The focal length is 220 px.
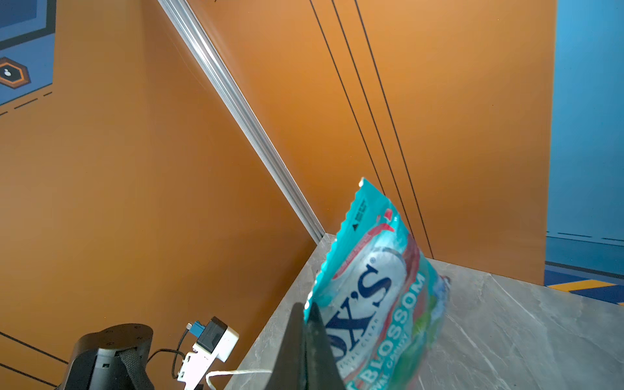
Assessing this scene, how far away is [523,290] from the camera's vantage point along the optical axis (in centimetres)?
45.7

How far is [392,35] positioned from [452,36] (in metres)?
0.081

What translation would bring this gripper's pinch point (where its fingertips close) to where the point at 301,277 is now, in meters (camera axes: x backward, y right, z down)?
(-0.688, -0.011, 0.245)

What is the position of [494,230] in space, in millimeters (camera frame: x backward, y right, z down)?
(-436, 378, 78)

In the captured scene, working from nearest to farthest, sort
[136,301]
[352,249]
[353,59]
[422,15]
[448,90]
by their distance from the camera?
[352,249], [422,15], [448,90], [353,59], [136,301]

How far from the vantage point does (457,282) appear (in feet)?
1.732

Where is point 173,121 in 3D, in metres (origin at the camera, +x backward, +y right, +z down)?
(-0.546, -0.328, -0.158)

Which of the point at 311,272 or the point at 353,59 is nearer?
the point at 353,59

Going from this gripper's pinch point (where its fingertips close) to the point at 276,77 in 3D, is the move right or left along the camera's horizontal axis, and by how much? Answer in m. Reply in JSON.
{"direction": "left", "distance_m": 0.065}

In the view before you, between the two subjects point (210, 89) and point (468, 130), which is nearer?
point (468, 130)

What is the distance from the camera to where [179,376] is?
0.285m

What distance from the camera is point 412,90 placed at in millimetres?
361

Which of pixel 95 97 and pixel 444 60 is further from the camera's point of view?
pixel 95 97

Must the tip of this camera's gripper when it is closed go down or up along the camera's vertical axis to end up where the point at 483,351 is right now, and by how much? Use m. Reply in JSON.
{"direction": "down", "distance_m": 0.242}

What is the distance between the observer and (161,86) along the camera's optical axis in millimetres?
529

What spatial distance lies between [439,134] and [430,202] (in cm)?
16.4

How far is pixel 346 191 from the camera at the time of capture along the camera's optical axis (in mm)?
637

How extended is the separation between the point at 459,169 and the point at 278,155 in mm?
493

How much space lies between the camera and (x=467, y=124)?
34.5cm

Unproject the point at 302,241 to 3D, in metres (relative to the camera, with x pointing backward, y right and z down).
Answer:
(-0.845, -0.010, 0.191)

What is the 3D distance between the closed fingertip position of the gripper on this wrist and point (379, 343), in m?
0.042

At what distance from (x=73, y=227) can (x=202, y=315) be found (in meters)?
0.358

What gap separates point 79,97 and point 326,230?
2.503 feet

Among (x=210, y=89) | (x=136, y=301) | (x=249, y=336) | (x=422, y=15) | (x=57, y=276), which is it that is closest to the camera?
(x=422, y=15)

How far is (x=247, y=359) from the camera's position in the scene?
64.9 cm

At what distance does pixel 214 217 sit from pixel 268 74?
38.6 cm

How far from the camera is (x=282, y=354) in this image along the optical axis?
6.6 cm
